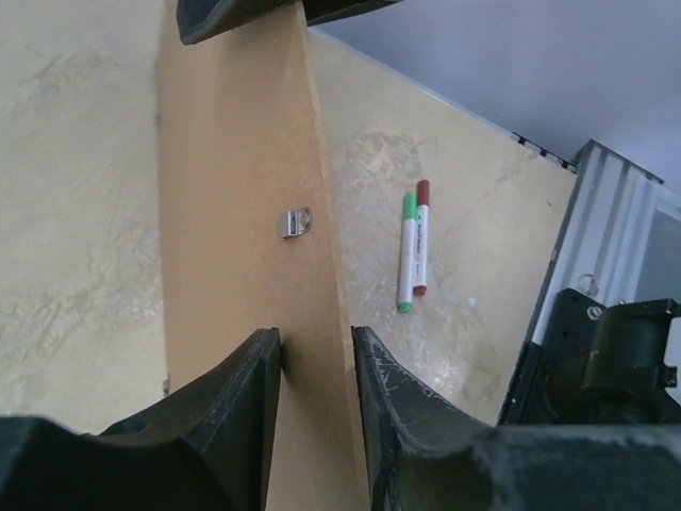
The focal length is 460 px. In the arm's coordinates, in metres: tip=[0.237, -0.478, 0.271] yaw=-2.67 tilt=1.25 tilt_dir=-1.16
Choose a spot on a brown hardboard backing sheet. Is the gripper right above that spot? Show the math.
Brown hardboard backing sheet: pixel (249, 281)
Where the gripper would land: (315, 337)
Error right in the picture ≈ -0.023 m
Error up in the picture ≈ 0.029 m
Picture right, in the arm's axes = (cos(yaw), sin(yaw)) = (cos(-2.67), sin(-2.67)) = (-0.891, -0.454)
Picture up, in the arm's axes = (-sin(yaw), cos(yaw)) = (0.454, -0.891)
Move = error right × picture right + error up × picture up = -0.023 × (-0.891, -0.454) + 0.029 × (0.454, -0.891) = (0.034, -0.015) m
Goal = tip + move = (0.237, -0.478) + (0.034, -0.015) = (0.271, -0.493) m
Length of the move = √(0.034² + (-0.015)²) = 0.037 m
Lined up (within 0.02 m)? 0.037 ≥ 0.02, so no
